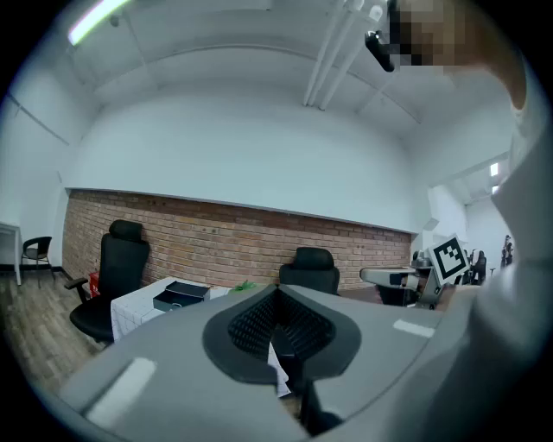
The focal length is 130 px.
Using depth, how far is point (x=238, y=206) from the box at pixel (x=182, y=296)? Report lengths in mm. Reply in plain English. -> Point (x=238, y=206) and the box at pixel (x=182, y=296) sit about 757 mm from each other.
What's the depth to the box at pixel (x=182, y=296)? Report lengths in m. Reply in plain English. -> The distance from the camera to the box at pixel (x=182, y=296) is 0.565 m.
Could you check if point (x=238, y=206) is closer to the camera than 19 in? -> no
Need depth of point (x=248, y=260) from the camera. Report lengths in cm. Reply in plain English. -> Looking through the camera, point (x=248, y=260) is about 100.9 cm away.
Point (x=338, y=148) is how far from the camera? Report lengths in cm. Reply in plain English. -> From the lens, point (x=338, y=148) is about 118.8 cm away.
